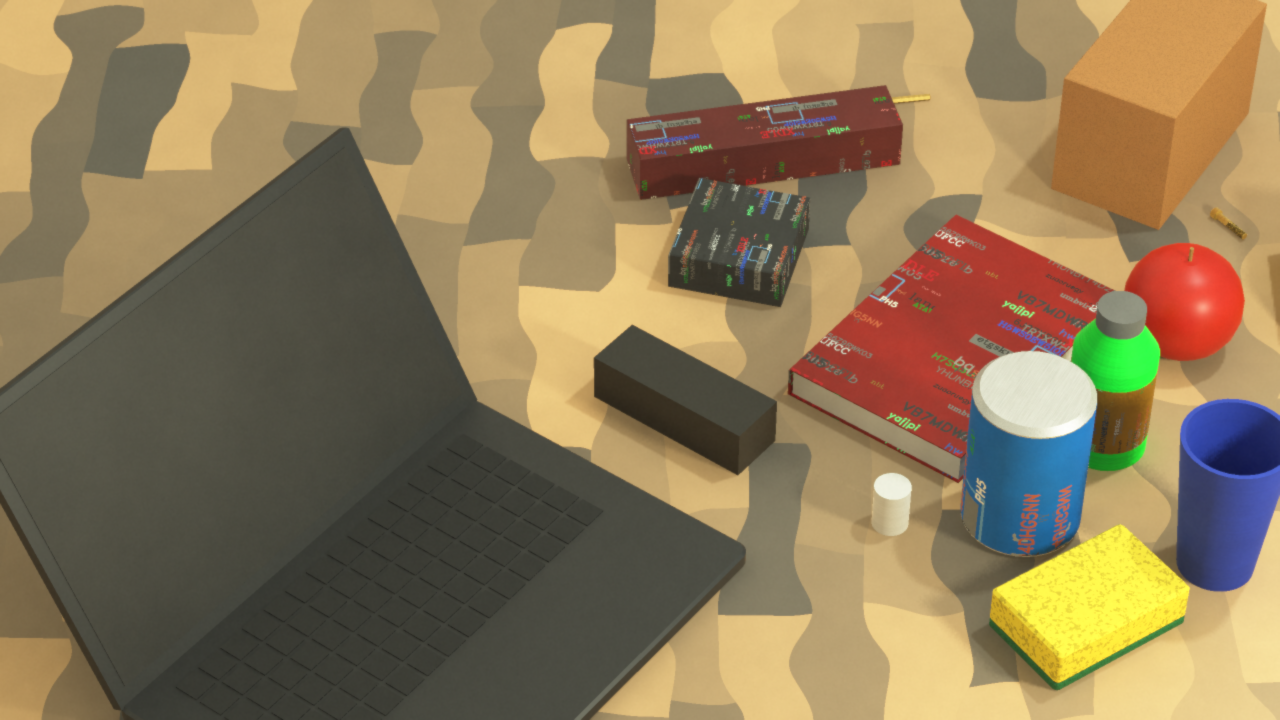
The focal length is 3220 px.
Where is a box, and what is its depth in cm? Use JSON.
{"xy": [739, 242], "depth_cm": 213.3}
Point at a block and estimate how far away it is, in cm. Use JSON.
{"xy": [685, 399], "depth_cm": 201.7}
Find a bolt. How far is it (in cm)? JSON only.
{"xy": [1227, 222], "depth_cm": 218.6}
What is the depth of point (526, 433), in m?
2.026
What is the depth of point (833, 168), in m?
2.227
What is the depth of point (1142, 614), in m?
1.892
